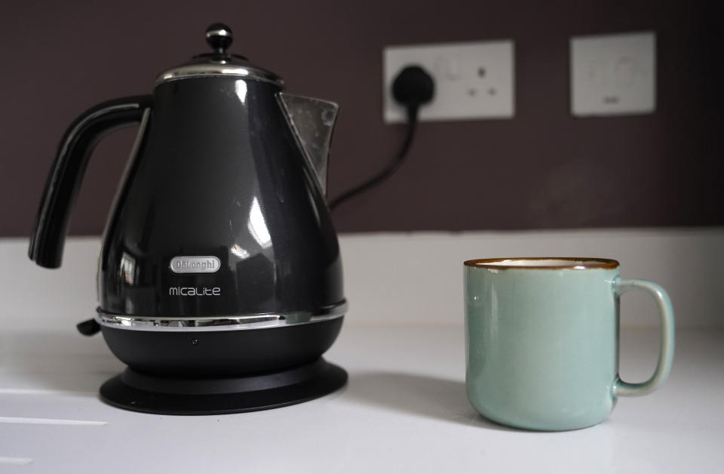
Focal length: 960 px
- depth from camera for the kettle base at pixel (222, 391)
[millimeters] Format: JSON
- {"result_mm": 637}
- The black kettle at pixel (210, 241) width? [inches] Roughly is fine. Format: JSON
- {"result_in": 8}
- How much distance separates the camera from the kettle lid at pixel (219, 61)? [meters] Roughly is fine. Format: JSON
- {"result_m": 0.66}
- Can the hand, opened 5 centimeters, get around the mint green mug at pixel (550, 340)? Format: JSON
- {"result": false}
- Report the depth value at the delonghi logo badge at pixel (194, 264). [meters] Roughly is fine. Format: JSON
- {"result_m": 0.62}
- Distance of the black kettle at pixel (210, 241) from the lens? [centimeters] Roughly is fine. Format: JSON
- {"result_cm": 62}
